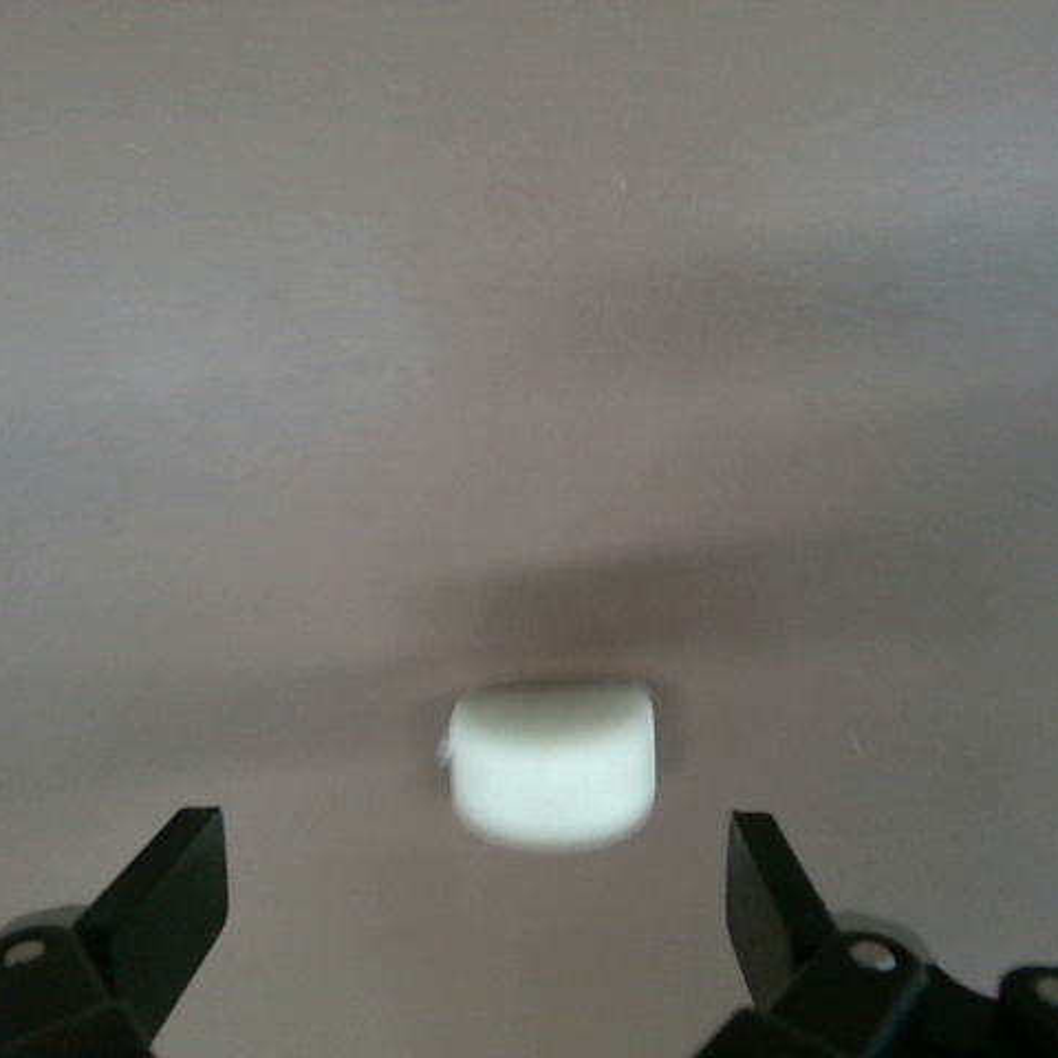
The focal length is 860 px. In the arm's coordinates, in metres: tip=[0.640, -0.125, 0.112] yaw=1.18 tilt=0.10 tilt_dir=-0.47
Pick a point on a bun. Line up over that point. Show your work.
Bun: pixel (556, 763)
Going straight down, the gripper lands at: (499, 667)
Offset right in the picture ≈ 0.017 m
Offset up in the picture ≈ -0.013 m
Picture right, in the arm's axes = (cos(yaw), sin(yaw)) = (cos(1.18), sin(1.18)) = (0.381, 0.925)
Picture up, in the arm's axes = (-sin(yaw), cos(yaw)) = (-0.925, 0.381)
Move = offset right × picture right + offset up × picture up = 0.017 × (0.381, 0.925) + (-0.013) × (-0.925, 0.381) = (0.019, 0.011) m
Goal = tip + move = (0.640, -0.125) + (0.019, 0.011) = (0.659, -0.114) m
Length of the move = √(0.019² + 0.011²) = 0.022 m
Lined up to begin with (within 0.02 m)? 0.022 ≥ 0.02, so no
